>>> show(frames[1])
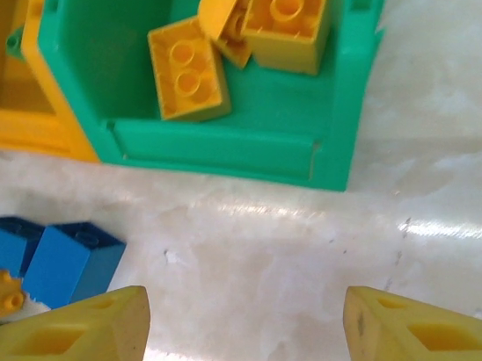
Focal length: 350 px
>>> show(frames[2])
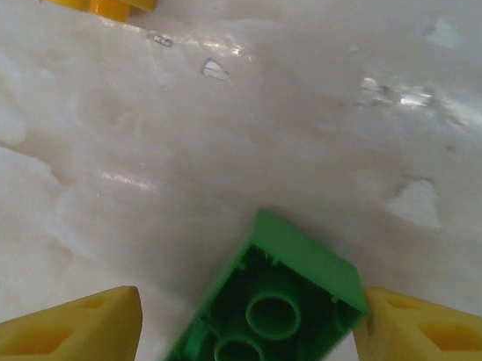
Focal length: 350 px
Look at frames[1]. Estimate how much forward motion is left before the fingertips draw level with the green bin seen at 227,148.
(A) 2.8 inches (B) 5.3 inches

(A) 2.8 inches

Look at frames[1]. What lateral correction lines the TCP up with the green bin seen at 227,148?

left 0.3 inches

